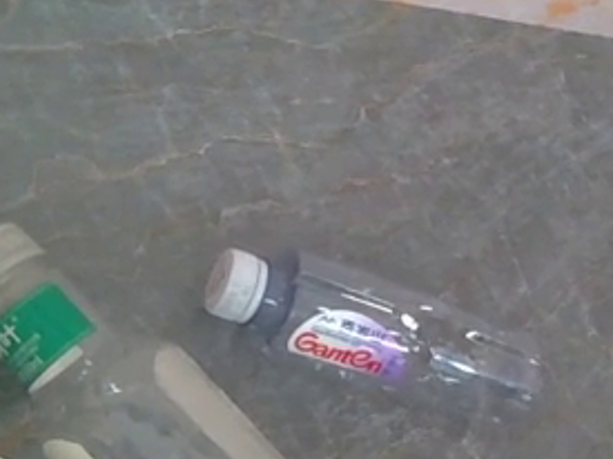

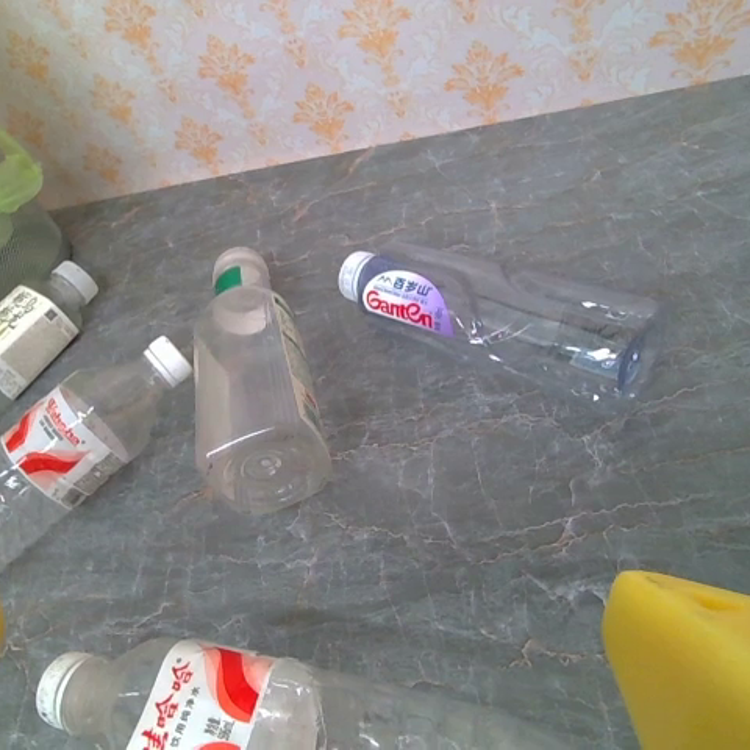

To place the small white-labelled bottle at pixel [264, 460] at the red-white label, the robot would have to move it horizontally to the left in the image.
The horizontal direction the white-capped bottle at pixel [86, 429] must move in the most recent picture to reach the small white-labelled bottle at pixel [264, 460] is right.
